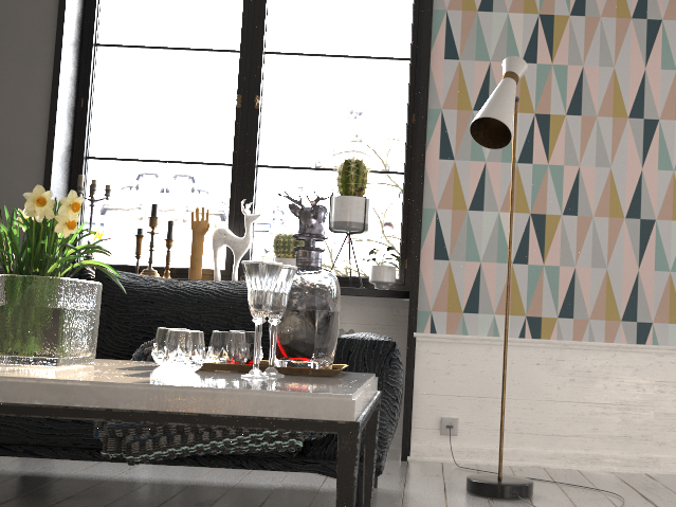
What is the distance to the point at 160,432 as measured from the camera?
273 centimetres

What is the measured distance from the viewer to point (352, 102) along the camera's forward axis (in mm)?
36060

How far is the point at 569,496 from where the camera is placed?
3.56 metres

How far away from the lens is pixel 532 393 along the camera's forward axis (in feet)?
14.3

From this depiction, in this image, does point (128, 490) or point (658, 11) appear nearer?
point (128, 490)

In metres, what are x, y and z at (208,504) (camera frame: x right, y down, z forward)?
(-0.43, 0.83, 3.16)

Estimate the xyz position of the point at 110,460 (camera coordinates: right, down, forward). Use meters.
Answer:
(-0.67, 0.61, 2.82)

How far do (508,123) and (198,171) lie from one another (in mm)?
33651

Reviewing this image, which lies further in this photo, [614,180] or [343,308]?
[343,308]

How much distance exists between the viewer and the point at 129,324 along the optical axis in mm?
3389

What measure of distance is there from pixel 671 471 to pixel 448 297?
1314 millimetres

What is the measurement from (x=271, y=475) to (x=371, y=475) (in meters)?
1.68

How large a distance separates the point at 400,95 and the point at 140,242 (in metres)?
31.9

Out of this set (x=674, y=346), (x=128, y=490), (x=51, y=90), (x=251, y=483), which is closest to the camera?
(x=128, y=490)

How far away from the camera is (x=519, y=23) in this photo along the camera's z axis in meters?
4.51

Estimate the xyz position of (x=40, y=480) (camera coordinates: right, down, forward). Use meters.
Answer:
(-1.07, 0.82, 3.49)

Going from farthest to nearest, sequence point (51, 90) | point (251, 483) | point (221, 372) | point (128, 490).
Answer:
1. point (51, 90)
2. point (251, 483)
3. point (128, 490)
4. point (221, 372)

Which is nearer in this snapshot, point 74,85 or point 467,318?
point 467,318

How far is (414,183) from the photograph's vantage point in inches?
185

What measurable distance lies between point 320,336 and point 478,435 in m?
2.53

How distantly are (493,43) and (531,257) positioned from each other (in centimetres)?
106

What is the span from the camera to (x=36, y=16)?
4733 millimetres

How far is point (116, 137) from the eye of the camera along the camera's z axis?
36.8 meters
